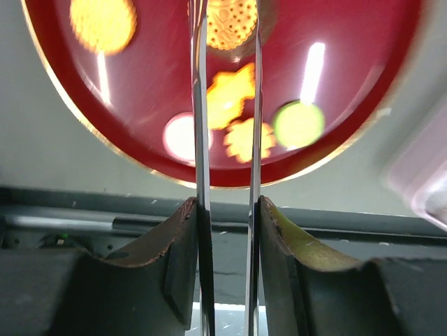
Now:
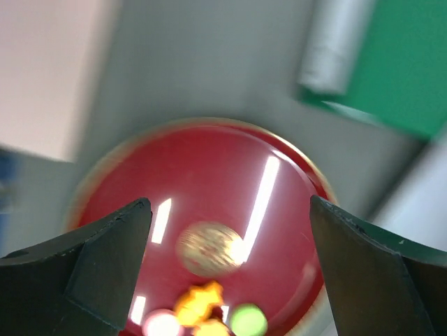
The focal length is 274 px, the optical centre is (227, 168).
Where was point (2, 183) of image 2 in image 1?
out of view
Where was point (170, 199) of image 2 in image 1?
out of view
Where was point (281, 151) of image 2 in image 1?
out of view
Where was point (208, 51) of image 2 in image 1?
out of view
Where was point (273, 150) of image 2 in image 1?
out of view
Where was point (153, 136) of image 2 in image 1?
out of view
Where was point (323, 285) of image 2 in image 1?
[406, 49]
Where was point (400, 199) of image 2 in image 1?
out of view
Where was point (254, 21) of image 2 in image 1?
out of view
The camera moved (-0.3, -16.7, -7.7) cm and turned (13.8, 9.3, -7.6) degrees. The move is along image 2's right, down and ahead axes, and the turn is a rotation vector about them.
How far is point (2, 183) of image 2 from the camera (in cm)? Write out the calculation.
Match in image 1: out of view, so can't triangulate
Depth ≈ 27.0 cm
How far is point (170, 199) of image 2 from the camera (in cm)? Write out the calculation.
Match in image 1: out of view, so can't triangulate
Depth ≈ 29.8 cm
